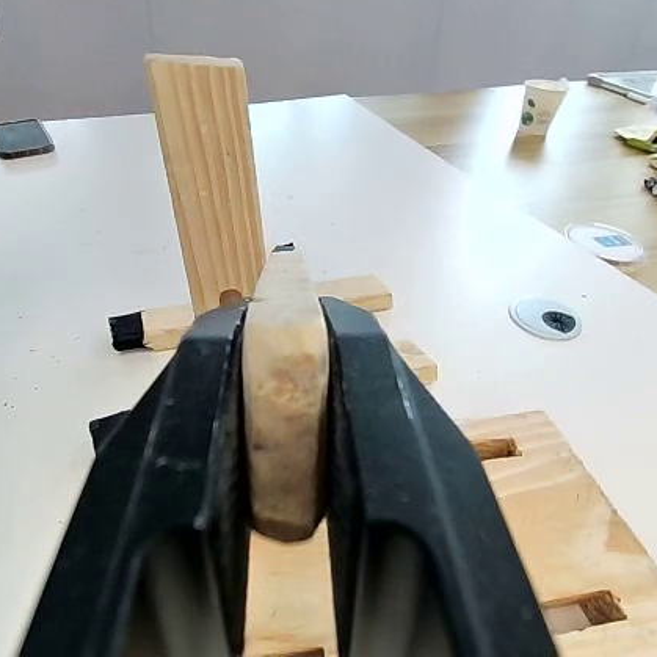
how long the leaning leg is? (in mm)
96 mm

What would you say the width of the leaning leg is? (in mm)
36 mm

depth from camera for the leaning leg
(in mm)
195 mm

